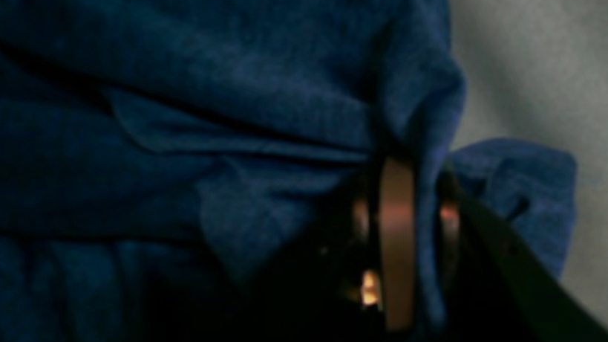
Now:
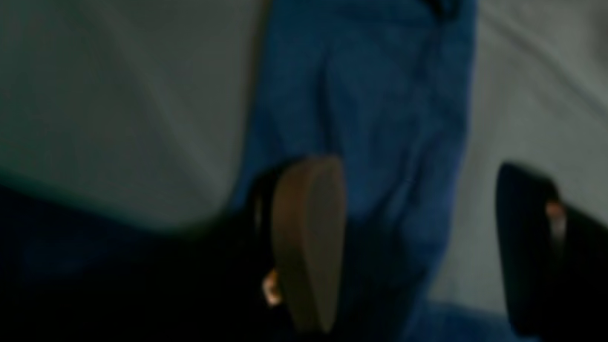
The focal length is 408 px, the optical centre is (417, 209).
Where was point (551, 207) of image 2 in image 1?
on the gripper
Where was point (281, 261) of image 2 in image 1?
moved
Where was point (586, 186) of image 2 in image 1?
out of view
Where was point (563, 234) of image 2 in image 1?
on the gripper
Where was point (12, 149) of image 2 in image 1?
out of view
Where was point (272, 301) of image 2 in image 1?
on the gripper
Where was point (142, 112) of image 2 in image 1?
out of view
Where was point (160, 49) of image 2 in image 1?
out of view
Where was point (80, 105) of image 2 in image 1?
out of view
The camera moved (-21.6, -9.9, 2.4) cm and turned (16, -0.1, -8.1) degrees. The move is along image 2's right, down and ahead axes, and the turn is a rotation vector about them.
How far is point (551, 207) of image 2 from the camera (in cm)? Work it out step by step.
Match in image 1: it moves with the camera, so can't triangulate
Depth by eye ≈ 8.1 cm
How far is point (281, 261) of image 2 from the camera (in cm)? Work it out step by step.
Match in image 1: it moved, so can't triangulate
Depth by eye ≈ 8.3 cm
